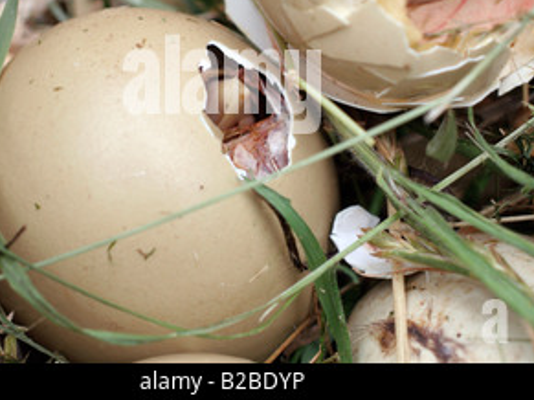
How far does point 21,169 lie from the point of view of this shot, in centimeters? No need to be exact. Point 21,169 sits about 12 centimeters away.
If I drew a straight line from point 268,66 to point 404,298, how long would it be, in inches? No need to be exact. Just about 1 inch.
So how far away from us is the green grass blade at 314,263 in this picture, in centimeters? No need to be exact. Roughly 13 centimeters from the viewpoint.
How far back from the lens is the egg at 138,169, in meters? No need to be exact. About 0.12 meters from the camera.
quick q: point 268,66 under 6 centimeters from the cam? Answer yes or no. No.
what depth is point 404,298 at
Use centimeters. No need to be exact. Maybe 13 centimeters.
